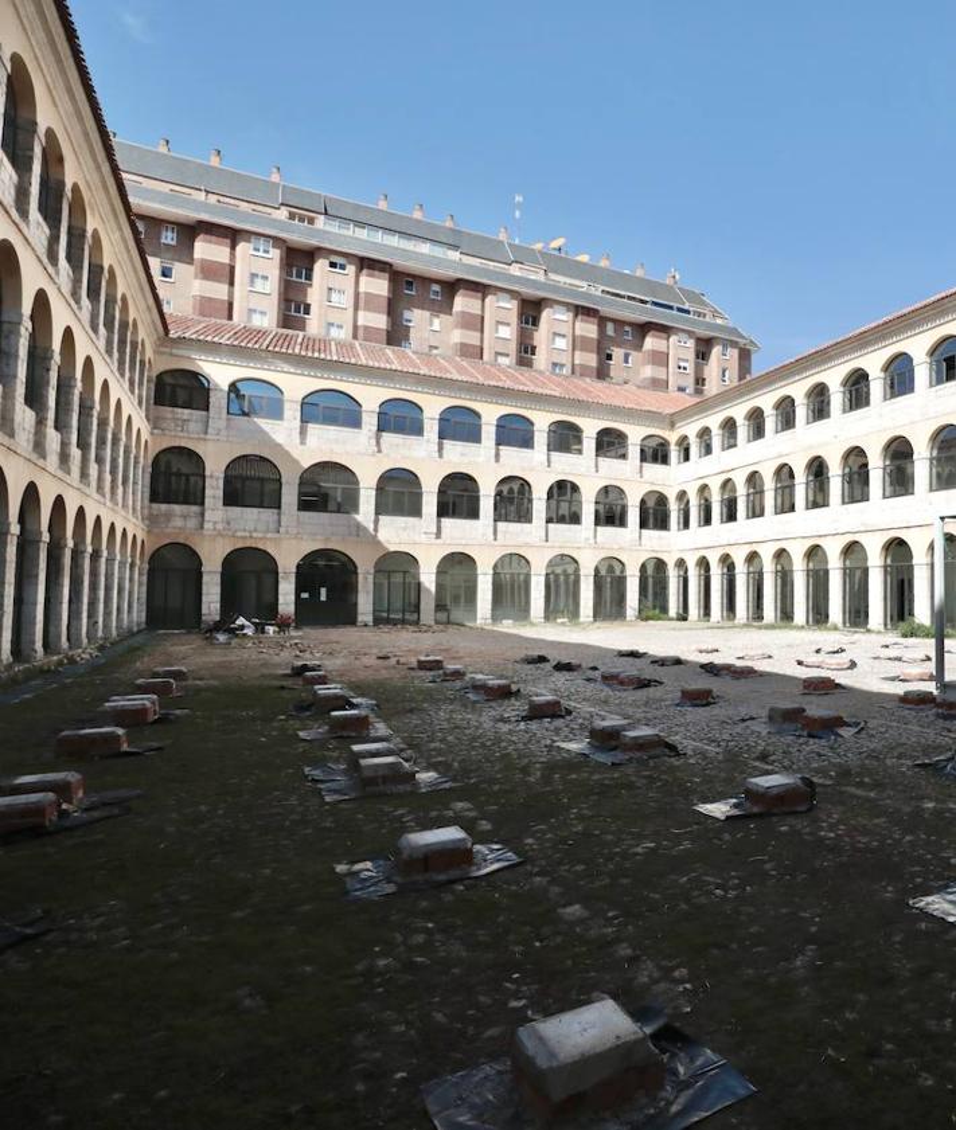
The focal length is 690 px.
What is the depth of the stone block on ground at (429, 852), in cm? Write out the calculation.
Edge pixels: (394, 858), (473, 847)
Physical size ~ 40.1 cm
Size in the image = sqrt((473 - 394)**2 + (858 - 847)**2) = 80 px
Depth = focal length * physical size / size in the image = 690 * 40.1 / 80 = 345.9 cm
